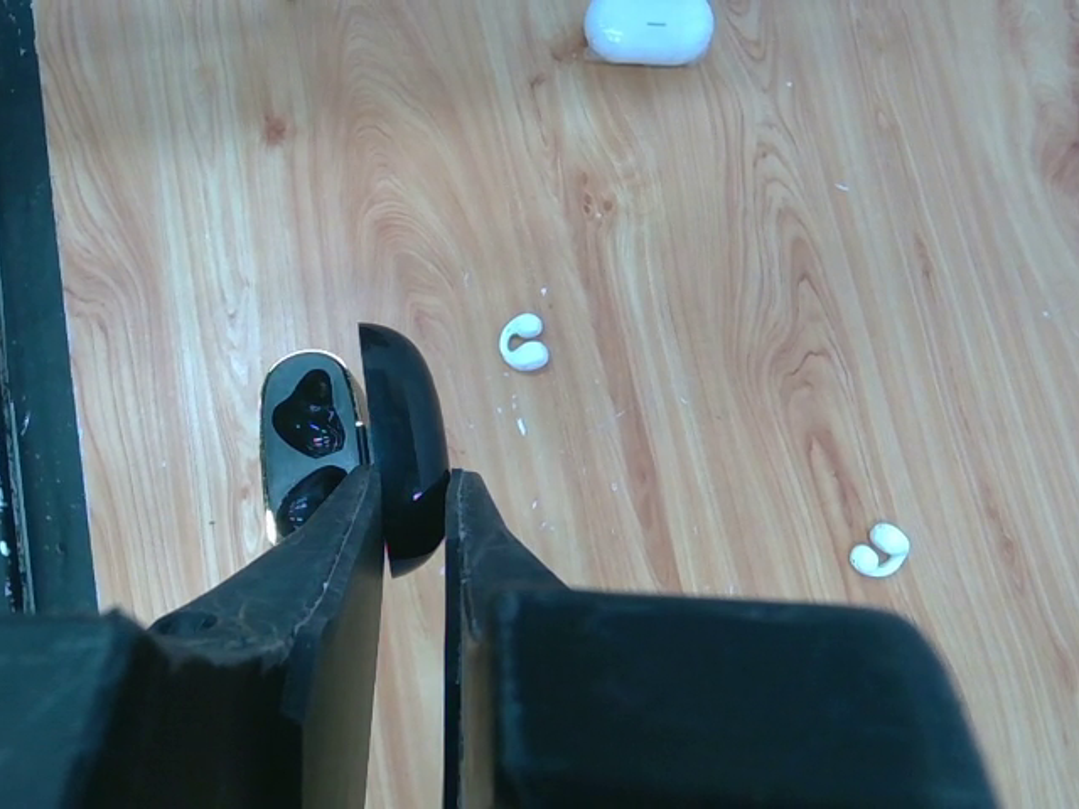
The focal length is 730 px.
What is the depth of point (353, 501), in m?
0.122
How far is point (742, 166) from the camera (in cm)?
38.6
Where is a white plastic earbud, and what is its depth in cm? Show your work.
Position in the image: (528, 358)
Opposite edges: (516, 315), (528, 371)
Size in pixels = √((528 - 516)² + (371 - 315)²) = 57 px
True size ≈ 2.9 cm
Depth = focal length · true size / size in pixels = 730 · 2.9 / 57 = 37.1 cm
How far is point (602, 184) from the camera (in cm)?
38.0
